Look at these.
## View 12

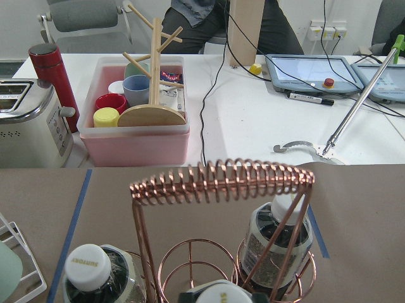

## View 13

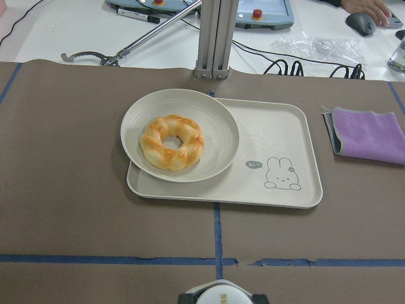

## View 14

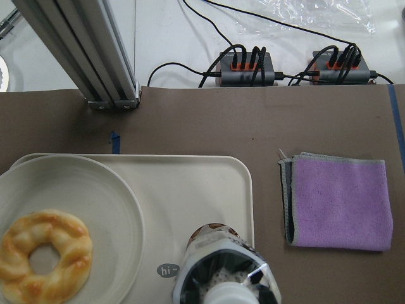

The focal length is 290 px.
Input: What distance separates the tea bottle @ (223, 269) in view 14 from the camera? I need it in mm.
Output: 171
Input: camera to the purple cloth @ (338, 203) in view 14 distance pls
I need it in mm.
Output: 376
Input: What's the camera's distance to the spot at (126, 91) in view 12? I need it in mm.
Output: 728
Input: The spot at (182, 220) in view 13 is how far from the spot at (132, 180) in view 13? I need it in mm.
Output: 100
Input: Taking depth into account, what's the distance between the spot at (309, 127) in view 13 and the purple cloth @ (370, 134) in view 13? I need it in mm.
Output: 108
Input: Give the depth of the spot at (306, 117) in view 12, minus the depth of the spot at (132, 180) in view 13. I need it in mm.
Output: 423
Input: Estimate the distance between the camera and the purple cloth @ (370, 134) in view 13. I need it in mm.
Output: 541
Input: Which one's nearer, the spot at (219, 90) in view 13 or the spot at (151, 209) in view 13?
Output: spot at (151, 209) in view 13
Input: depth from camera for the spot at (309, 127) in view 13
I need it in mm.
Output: 561
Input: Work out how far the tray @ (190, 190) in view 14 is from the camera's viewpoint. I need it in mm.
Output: 380
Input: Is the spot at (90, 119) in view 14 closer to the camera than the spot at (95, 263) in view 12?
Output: No
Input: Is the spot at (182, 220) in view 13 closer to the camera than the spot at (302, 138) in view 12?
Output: Yes
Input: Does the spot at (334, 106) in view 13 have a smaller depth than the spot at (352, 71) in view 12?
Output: Yes
